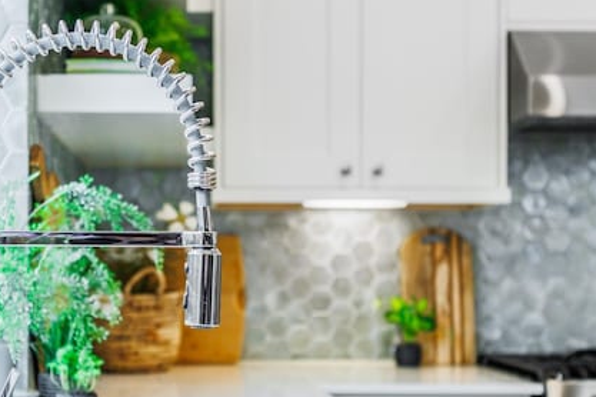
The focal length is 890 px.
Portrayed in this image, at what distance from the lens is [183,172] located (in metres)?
2.92

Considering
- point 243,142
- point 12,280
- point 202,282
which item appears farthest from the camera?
point 243,142

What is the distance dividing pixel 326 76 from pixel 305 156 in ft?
0.80

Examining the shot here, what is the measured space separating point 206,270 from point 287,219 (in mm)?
1932

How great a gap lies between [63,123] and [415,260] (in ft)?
4.24

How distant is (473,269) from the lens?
3.00 meters

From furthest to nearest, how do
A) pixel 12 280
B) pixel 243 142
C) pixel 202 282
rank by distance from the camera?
1. pixel 243 142
2. pixel 12 280
3. pixel 202 282

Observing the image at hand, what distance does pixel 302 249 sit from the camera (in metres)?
2.95

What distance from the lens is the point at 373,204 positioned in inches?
109

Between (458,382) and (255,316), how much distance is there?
0.75 metres

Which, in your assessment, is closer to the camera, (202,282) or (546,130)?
(202,282)

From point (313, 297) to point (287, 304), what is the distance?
0.29 ft

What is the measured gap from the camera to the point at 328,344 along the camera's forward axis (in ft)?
9.66

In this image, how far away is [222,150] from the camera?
2573 mm

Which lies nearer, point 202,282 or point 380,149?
point 202,282

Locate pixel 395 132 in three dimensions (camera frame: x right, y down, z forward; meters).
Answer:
(0.28, -0.19, 2.64)

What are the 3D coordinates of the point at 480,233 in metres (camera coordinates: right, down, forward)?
(0.61, 0.12, 3.01)

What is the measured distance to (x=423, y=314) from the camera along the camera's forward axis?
2843 millimetres

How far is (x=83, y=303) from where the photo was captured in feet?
5.10

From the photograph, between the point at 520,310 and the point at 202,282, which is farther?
the point at 520,310

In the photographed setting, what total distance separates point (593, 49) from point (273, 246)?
115cm

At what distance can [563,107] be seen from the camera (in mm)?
2596

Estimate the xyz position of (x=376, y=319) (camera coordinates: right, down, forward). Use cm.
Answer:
(26, 40, 296)
